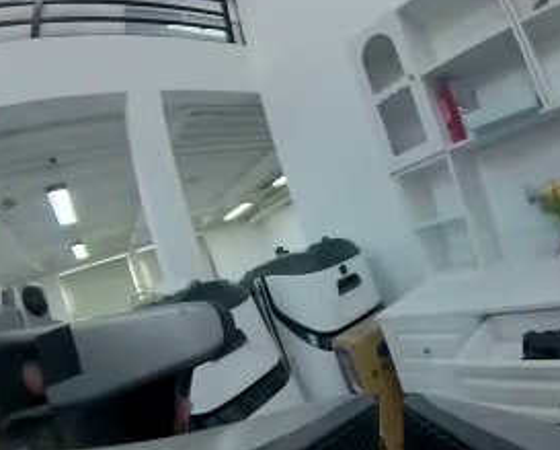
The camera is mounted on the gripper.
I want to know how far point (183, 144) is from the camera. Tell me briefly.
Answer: About 3.14 m from the camera.
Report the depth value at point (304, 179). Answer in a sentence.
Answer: The depth is 2.15 m.
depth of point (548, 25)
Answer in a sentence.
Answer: It's 0.70 m away.
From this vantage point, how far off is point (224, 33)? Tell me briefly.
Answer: Roughly 2.66 m.
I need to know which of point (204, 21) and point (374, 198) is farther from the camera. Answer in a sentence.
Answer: That would be point (204, 21).
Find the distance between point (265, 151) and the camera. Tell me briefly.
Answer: 3.85 m from the camera.
